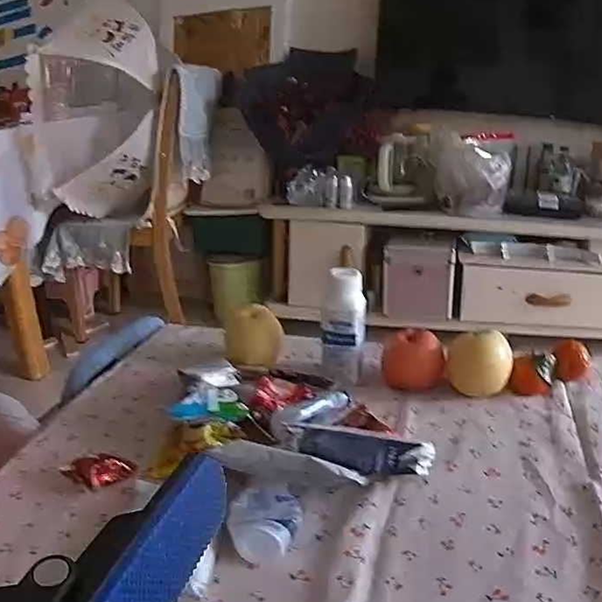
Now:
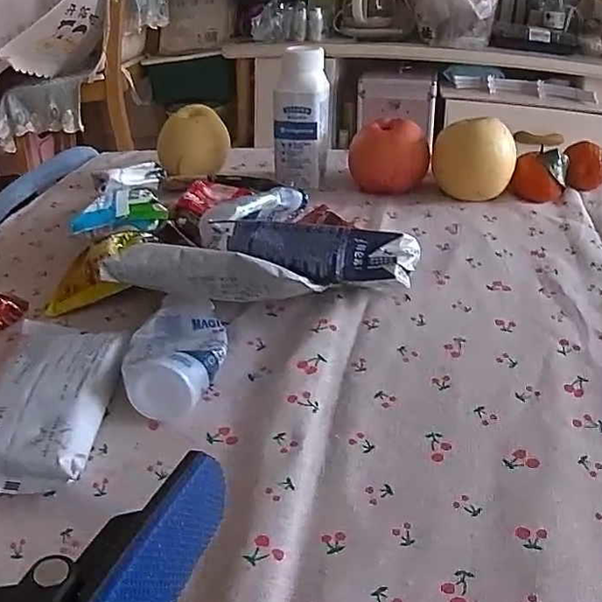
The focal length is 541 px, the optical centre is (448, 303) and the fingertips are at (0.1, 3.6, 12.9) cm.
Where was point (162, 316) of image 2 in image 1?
[253, 492]
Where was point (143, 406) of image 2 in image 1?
[247, 555]
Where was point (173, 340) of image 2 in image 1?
[263, 510]
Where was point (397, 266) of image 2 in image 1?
[418, 465]
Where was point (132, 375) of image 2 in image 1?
[237, 534]
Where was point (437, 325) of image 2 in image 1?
[446, 503]
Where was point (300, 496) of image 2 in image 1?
out of view
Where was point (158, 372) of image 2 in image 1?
[257, 533]
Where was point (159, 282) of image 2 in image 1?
[250, 469]
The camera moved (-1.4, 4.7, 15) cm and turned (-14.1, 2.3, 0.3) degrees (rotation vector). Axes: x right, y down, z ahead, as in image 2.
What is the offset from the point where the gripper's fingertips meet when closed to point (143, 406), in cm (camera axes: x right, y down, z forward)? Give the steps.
In image 1: (247, 555)
Lens distortion: noticeable, but triangulation still works here
With the camera's turn undone = (247, 555) rotated by (14.1, -2.3, -0.3) degrees = (240, 410)
Shift in x = 240 − 143 = 97 px
Pixels from centre = 240 − 448 = -208 px
Depth = (focal length × move right − pixels from centre × move ahead) / shift = (541 × (-1.4) − (-208) × 15) / 97 = (-757.4 − (-3120)) / 97 = 2362.6 / 97 = 24.4 cm
Right of the camera ≈ -15.8 cm
Down from the camera ≈ 5.3 cm
Offset = (right, down, depth) − fingertips = (-15.8, 5.3, 24.4) − (0.1, 3.6, 12.9) = (-15.9, 1.7, 11.5) cm
Would the fingertips close on that exact spot? no
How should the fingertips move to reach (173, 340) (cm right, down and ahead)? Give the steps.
In image 1: (263, 510)
Lens distortion: noticeable, but triangulation still works here
With the camera's turn undone = (263, 510) rotated by (14.1, -2.3, -0.3) degrees = (251, 371)
Shift in x = 251 − 173 = 78 px
Pixels from centre = 251 − 448 = -197 px
Depth = (focal length × move right − pixels from centre × move ahead) / shift = (541 × (-1.4) − (-197) × 15) / 78 = (-757.4 − (-2955)) / 78 = 2197.6 / 78 = 28.2 cm
Right of the camera ≈ -15.8 cm
Down from the camera ≈ 2.1 cm
Offset = (right, down, depth) − fingertips = (-15.8, 2.1, 28.2) − (0.1, 3.6, 12.9) = (-15.9, -1.5, 15.3) cm
Would the fingertips close on that exact spot? no
